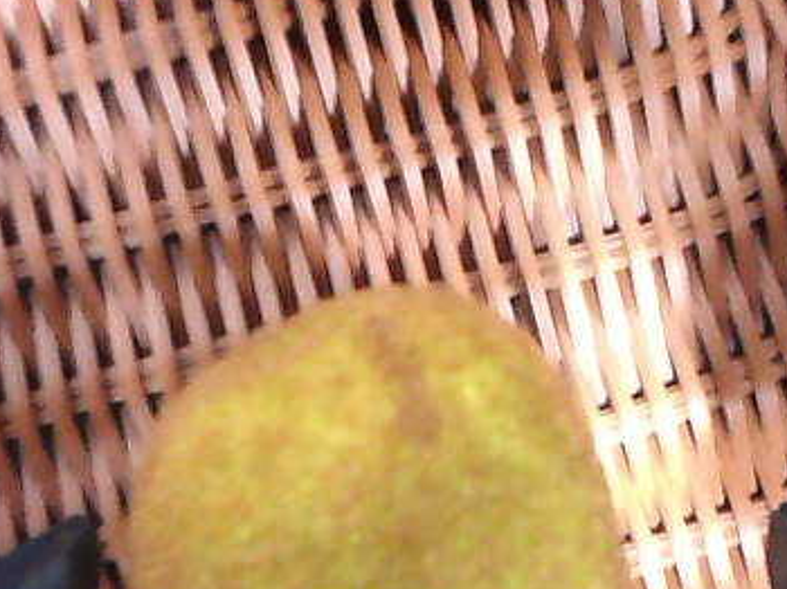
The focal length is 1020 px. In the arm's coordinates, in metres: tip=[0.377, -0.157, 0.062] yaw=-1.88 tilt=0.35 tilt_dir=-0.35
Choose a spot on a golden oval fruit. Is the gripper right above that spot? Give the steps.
Golden oval fruit: at (387, 565)
Spot straight below the gripper: (445, 539)
Gap right in the picture ≈ -0.006 m
Gap up in the picture ≈ 0.003 m
Picture right, in the arm's axes = (cos(yaw), sin(yaw)) = (cos(-1.88), sin(-1.88)) = (-0.304, -0.953)
Picture up, in the arm's axes = (-sin(yaw), cos(yaw)) = (0.953, -0.304)
Move = gap right * picture right + gap up * picture up = -0.006 * (-0.304, -0.953) + 0.003 * (0.953, -0.304) = (0.005, 0.005) m
New position = tip + move = (0.377, -0.157) + (0.005, 0.005) = (0.382, -0.152) m
Length of the move = sqrt(0.005^2 + 0.005^2) = 0.007 m
Lined up (within 0.02 m)? 0.007 < 0.02, so yes
